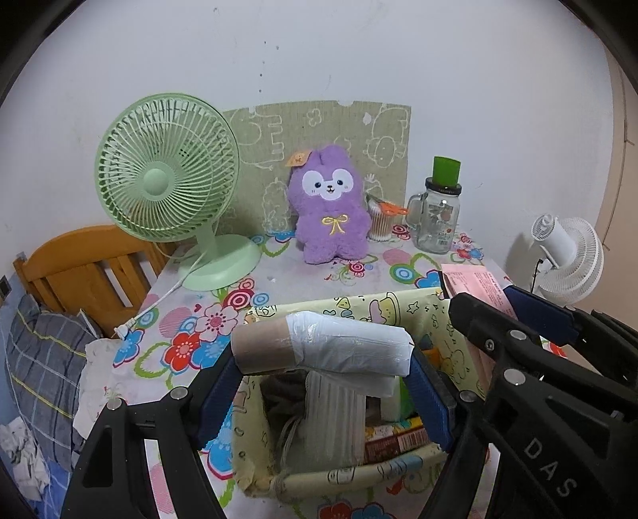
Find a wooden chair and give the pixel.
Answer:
[79, 267]

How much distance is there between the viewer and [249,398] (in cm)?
16.1

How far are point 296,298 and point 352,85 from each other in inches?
16.54

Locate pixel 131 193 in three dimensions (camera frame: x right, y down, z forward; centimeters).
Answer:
(-24.8, -11.2, 23.5)

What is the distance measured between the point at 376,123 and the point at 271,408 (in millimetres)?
513

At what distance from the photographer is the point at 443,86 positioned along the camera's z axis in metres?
0.361

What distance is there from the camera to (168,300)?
1.242 ft

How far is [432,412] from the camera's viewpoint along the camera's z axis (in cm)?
7.1

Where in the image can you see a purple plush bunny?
(329, 207)

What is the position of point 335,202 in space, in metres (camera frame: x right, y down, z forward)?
(0.023, -0.132, 0.405)

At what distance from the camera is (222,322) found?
13.33 inches

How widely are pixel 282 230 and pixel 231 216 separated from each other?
123 millimetres

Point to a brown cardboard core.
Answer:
[319,347]

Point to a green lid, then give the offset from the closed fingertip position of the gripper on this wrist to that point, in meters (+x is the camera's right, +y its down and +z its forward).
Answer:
(446, 172), offset (0.223, -0.225, 0.236)

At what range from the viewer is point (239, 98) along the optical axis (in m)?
0.361

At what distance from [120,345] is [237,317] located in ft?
0.723

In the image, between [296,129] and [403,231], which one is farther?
[403,231]

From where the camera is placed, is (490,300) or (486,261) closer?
(490,300)

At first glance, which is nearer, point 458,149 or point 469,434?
point 469,434

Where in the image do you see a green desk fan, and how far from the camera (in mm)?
(172, 179), 241 mm

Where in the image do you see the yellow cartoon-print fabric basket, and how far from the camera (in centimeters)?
(350,478), 10.5 centimeters

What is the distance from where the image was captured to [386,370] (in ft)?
0.335

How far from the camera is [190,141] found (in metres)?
0.229
